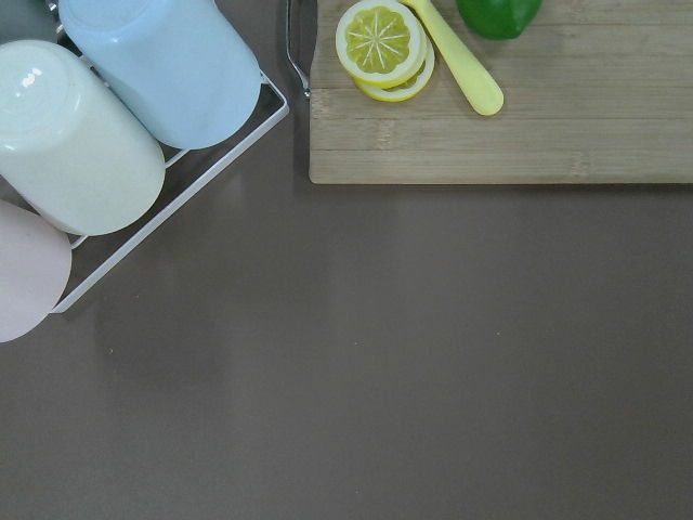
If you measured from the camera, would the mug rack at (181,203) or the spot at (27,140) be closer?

the spot at (27,140)

